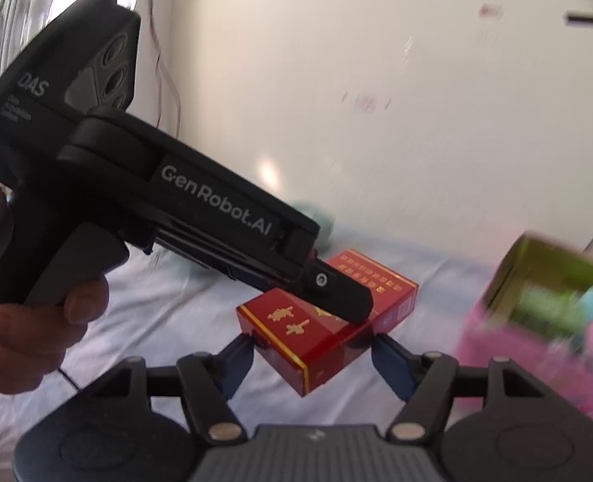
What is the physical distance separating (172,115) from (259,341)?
79.7 centimetres

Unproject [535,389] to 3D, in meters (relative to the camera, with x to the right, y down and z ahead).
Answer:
(0.063, 0.038, 0.057)

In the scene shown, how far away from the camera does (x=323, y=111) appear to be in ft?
1.533

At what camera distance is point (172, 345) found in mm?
230

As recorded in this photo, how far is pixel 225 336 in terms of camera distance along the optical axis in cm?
24.4

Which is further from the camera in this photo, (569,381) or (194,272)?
(194,272)

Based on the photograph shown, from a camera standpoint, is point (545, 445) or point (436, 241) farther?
point (436, 241)

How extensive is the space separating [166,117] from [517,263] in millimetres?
842

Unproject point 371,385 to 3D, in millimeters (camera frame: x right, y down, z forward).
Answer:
(51, 99, 194)

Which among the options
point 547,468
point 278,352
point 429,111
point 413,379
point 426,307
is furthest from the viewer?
point 429,111

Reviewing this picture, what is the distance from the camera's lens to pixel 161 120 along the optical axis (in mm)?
738

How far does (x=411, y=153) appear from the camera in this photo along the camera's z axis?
0.402 metres

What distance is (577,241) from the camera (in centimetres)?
29.8

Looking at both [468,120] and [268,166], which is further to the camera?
[268,166]

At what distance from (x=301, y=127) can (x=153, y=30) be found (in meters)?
0.543

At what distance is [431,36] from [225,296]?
1.378 ft

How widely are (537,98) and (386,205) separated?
281mm

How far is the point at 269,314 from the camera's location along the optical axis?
12.1cm

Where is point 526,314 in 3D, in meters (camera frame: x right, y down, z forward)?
(0.217, 0.065, 0.230)

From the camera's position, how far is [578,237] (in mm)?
295

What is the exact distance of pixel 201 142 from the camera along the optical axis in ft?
2.300

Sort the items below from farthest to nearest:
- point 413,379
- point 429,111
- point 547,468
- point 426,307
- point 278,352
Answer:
point 429,111 > point 426,307 > point 278,352 > point 413,379 > point 547,468

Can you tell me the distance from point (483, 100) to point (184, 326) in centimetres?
42.7
